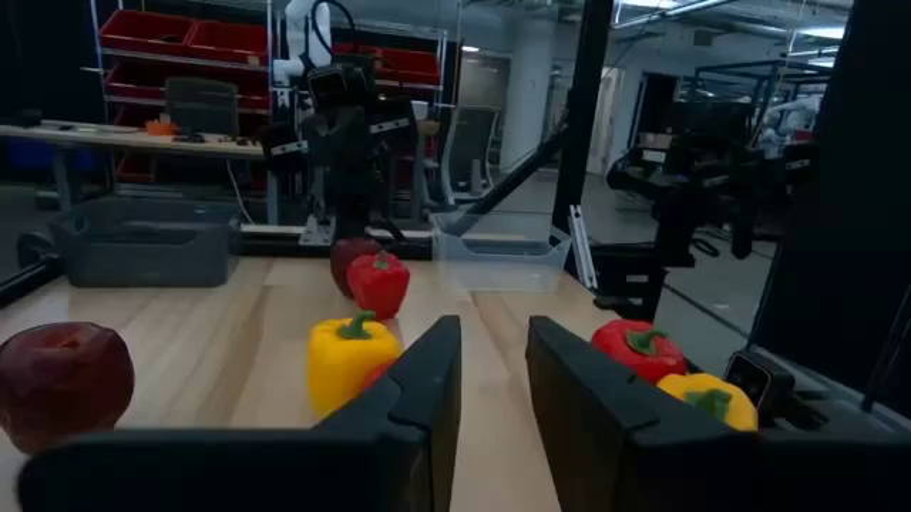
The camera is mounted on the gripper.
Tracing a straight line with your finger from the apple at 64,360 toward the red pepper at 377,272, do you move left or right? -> right
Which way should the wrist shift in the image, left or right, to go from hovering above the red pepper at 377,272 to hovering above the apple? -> left
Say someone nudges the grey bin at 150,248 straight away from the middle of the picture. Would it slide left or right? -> left
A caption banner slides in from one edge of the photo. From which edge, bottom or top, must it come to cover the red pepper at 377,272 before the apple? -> top
